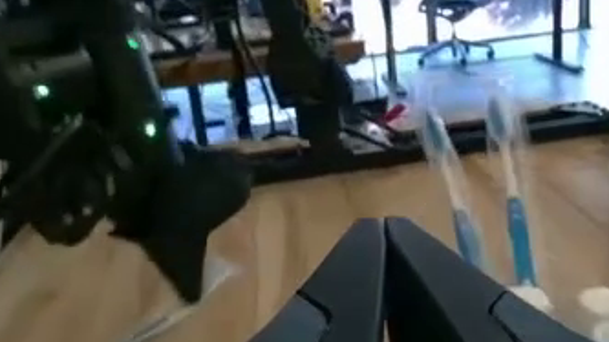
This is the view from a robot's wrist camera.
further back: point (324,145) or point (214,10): Point (214,10).
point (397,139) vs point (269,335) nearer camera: Point (269,335).
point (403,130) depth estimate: 77 cm.
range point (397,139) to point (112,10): 45 cm.
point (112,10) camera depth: 36 cm.
